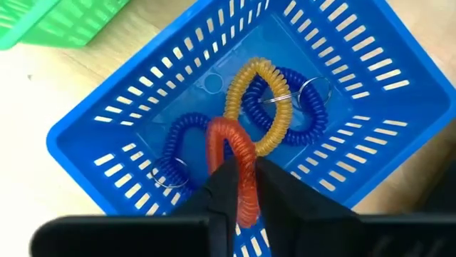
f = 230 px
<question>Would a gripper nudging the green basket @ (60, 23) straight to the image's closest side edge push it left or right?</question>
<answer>left</answer>
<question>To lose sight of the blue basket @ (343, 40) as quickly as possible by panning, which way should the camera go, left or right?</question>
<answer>left</answer>
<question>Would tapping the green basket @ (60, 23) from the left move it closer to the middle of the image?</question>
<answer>yes</answer>
